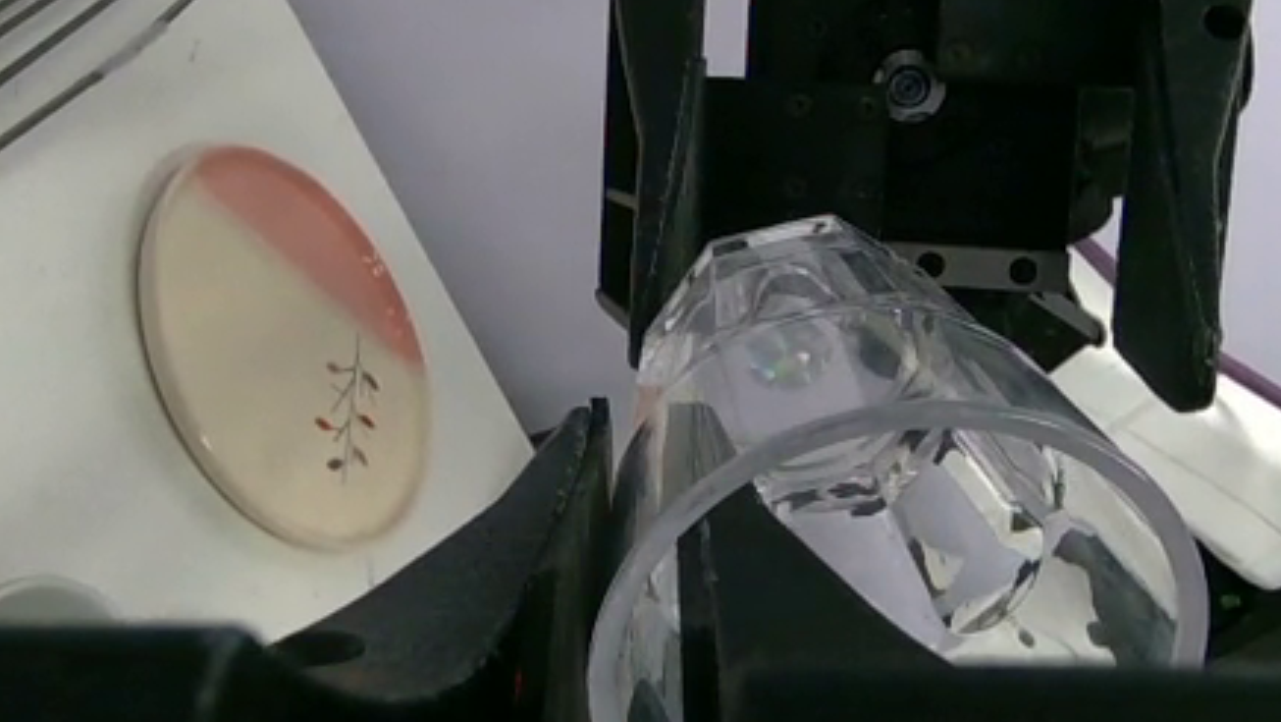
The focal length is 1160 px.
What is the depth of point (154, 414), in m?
0.478
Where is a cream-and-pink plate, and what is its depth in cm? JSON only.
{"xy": [275, 319], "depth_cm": 56.9}
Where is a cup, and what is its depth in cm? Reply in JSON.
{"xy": [811, 375], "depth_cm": 11.4}
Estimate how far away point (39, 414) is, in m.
0.423
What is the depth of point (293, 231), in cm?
60.8
